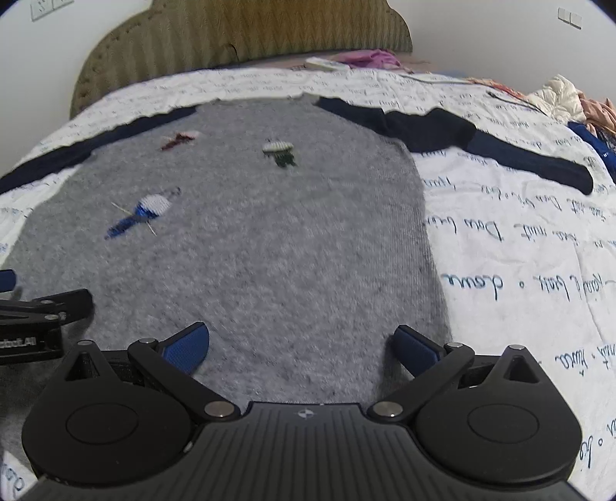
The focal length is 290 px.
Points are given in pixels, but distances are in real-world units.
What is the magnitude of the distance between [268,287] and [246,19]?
4.017 ft

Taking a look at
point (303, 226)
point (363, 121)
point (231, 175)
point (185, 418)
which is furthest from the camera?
point (363, 121)

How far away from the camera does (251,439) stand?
0.05 m

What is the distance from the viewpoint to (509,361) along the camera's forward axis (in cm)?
6.7

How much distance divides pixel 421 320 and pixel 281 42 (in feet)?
4.41

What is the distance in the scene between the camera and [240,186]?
9.26 inches

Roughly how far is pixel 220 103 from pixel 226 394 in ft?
1.49

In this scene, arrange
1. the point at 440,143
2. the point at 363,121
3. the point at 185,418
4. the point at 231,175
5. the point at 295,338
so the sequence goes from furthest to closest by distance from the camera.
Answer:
the point at 363,121 > the point at 440,143 > the point at 231,175 > the point at 295,338 > the point at 185,418

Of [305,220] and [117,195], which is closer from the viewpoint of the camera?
[305,220]

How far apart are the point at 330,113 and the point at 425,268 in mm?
286

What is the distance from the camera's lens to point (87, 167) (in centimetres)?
27.9

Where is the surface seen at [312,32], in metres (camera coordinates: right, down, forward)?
(0.034, -1.097, 1.075)

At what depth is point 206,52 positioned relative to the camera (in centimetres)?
84.9

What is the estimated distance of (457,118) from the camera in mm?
297

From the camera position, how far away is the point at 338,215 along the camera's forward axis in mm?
203

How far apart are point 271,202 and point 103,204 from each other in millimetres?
169

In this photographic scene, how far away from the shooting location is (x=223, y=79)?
1.826ft

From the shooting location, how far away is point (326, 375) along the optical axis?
5.21 inches

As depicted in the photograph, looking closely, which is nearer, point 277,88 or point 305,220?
point 305,220

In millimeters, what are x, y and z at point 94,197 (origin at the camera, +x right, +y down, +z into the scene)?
(-216, -63, 232)

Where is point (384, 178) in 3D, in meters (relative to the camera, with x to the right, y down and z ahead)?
(0.071, -0.072, 0.245)

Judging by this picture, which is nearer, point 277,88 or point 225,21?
point 277,88

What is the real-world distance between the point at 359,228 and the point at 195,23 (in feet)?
3.63
